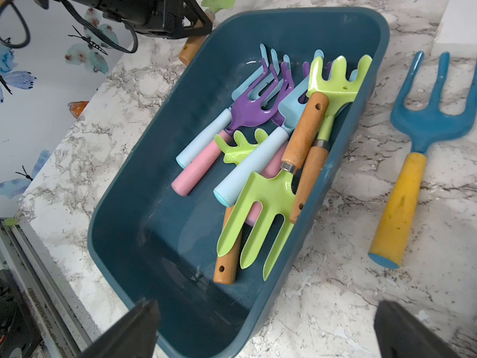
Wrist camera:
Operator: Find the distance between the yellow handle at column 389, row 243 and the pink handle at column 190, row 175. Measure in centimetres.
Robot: 23.2 cm
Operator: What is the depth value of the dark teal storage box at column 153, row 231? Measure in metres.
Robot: 0.331 m
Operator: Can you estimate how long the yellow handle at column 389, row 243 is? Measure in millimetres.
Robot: 101 mm
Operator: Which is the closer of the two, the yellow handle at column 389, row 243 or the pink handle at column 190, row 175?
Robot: the yellow handle
